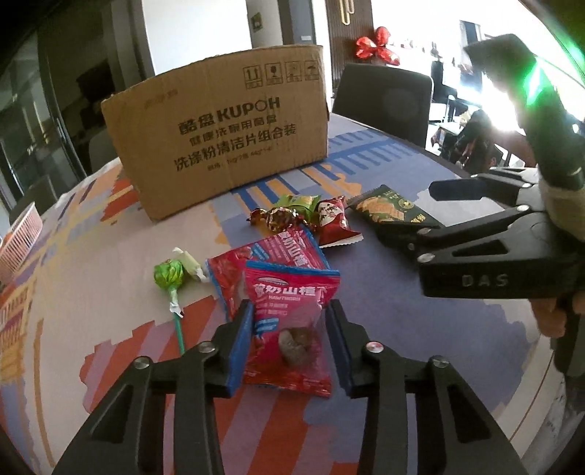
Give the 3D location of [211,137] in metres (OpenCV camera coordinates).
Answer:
(-0.075, -0.108, 0.190)

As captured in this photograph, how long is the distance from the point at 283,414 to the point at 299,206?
157 mm

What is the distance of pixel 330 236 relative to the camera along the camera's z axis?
16.6cm

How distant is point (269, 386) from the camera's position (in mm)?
105

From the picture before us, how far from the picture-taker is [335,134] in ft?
1.124

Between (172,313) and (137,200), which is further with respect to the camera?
(137,200)

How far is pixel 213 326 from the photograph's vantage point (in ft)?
0.459

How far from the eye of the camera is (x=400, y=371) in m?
0.061

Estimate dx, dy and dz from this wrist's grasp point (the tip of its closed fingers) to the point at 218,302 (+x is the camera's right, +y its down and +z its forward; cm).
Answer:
(-5.1, 0.4, 2.2)

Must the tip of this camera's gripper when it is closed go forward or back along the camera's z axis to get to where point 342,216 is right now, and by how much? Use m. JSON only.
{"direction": "forward", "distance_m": 0.040}

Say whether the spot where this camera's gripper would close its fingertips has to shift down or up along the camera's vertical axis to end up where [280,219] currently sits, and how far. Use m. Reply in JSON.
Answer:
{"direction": "up", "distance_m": 0.058}

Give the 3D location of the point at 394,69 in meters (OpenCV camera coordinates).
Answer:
(0.351, -0.601, 0.513)

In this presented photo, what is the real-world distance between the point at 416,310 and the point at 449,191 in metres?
0.107

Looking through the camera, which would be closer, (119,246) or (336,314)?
(336,314)

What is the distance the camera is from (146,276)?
6.89 inches

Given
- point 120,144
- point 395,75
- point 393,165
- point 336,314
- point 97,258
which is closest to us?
point 336,314

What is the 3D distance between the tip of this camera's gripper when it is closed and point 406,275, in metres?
0.090

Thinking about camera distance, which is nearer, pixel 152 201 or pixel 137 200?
pixel 152 201

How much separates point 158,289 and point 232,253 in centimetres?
7.6

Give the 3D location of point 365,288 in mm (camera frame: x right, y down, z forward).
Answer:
(52, 28, 148)

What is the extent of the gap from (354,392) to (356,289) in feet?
0.299

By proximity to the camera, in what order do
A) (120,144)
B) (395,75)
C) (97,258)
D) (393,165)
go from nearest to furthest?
(120,144)
(97,258)
(393,165)
(395,75)

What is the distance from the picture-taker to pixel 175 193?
0.693 ft

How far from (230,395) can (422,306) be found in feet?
0.433

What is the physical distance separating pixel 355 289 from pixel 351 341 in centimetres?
7.1

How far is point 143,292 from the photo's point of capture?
16.4cm

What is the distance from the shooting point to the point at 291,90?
0.618 ft
